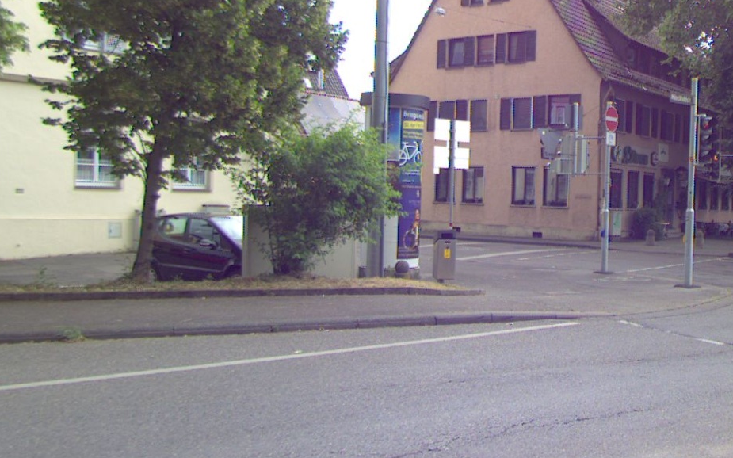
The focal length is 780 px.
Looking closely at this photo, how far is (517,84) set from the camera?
33.3 meters

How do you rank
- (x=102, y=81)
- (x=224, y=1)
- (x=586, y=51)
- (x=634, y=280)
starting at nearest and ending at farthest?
(x=224, y=1), (x=102, y=81), (x=634, y=280), (x=586, y=51)

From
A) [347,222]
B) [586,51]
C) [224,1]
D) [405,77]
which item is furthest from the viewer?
[405,77]

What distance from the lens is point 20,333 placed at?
333 inches

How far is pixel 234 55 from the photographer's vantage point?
1046 cm

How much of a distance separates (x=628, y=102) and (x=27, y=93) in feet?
74.1

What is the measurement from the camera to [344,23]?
1170cm

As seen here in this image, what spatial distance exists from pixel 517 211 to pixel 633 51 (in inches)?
368

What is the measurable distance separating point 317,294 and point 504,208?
2441 cm

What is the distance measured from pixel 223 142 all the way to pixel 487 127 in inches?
946

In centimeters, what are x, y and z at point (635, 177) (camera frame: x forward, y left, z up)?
(3363, -1201, 220)

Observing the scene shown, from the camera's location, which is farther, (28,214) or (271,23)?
(28,214)

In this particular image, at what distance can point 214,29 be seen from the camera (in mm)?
9798

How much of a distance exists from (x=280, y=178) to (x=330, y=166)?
1.61 meters

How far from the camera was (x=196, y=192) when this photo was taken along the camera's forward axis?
25.7 metres

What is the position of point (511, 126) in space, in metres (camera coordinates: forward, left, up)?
(33.55, -6.31, 4.32)

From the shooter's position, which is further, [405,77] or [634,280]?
[405,77]

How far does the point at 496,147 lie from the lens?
34213mm

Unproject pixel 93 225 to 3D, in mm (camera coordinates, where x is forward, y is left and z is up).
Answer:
(23897, 7459, 128)

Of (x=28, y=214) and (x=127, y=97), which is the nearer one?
(x=127, y=97)

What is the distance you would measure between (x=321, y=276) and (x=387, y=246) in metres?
6.47

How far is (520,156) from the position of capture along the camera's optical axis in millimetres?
33327

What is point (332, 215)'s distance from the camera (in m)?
12.3
